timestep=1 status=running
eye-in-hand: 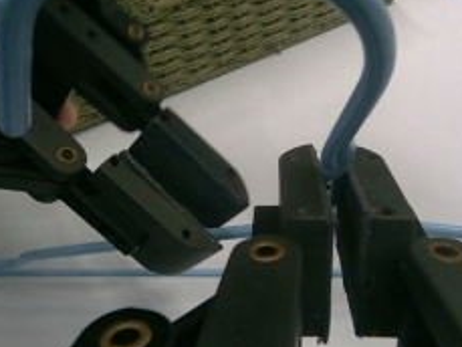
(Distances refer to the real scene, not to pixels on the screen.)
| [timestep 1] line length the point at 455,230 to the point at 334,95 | 13.6 centimeters |
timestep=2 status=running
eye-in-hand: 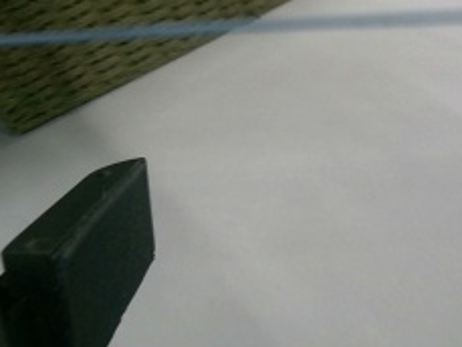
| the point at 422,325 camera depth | 21.8 centimeters |
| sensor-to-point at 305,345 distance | 22.6 centimeters |
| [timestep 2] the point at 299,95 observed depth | 34.3 centimeters |
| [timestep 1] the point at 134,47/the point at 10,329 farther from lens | The point at 10,329 |
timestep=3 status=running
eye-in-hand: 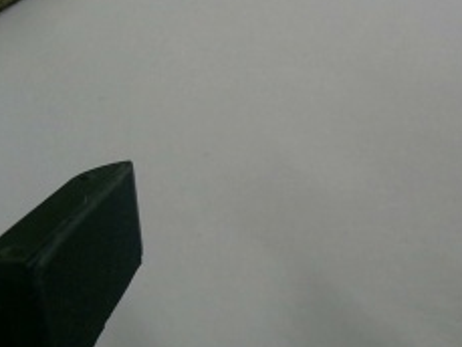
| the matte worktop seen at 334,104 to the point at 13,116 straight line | 20.3 centimeters |
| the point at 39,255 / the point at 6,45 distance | 32.0 centimeters |
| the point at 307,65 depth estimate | 25.0 centimeters |
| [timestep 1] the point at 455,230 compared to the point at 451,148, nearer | The point at 455,230 |
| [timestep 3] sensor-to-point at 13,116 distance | 29.5 centimeters |
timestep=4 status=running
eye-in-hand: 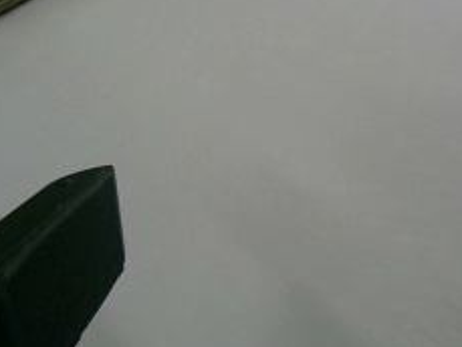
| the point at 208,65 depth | 28.7 centimeters |
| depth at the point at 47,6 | 36.5 centimeters |
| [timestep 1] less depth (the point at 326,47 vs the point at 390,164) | The point at 390,164 |
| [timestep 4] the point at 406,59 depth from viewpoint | 24.9 centimeters |
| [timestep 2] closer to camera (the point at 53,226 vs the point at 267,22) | The point at 53,226 |
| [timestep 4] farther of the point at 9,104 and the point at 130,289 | The point at 9,104 |
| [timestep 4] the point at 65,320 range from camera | 7.5 centimeters |
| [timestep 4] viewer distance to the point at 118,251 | 9.3 centimeters |
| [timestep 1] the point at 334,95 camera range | 32.6 centimeters |
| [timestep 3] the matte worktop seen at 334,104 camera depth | 23.1 centimeters |
